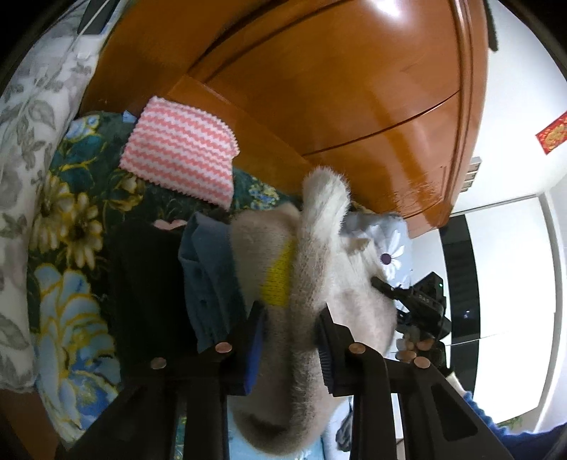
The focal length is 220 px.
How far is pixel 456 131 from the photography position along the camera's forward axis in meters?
0.327

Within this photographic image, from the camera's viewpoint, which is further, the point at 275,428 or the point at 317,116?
the point at 317,116

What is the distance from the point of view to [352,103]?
27.0 cm

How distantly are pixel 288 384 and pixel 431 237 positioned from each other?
158.5 centimetres

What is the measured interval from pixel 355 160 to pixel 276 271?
0.399m

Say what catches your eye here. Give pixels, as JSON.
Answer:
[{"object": "blue sleeve", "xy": [496, 428]}]

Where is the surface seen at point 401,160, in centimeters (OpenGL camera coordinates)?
(26.6, 19.8, -42.6)

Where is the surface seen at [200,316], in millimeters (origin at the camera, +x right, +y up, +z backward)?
(-68, -57, -159)

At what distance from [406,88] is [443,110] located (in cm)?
11.8

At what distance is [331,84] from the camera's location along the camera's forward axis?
0.233 meters

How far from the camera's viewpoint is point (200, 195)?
313 millimetres

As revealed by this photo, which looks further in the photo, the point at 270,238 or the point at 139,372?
the point at 270,238

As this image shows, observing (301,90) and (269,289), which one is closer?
(269,289)

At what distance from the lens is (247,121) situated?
0.990 ft

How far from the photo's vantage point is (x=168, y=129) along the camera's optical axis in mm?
246

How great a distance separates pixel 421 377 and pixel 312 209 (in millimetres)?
106

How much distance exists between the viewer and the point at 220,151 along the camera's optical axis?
32.0 centimetres

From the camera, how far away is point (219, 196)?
336mm
